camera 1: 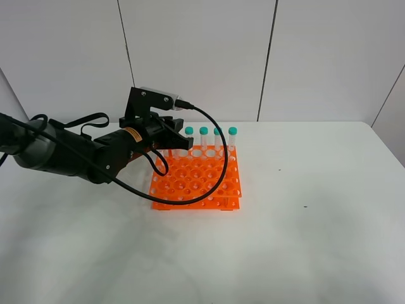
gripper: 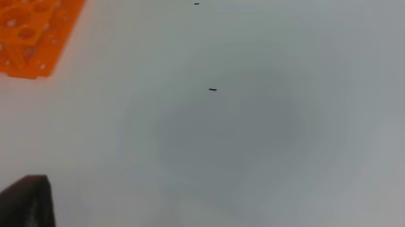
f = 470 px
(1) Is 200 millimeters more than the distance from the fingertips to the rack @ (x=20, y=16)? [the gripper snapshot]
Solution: nope
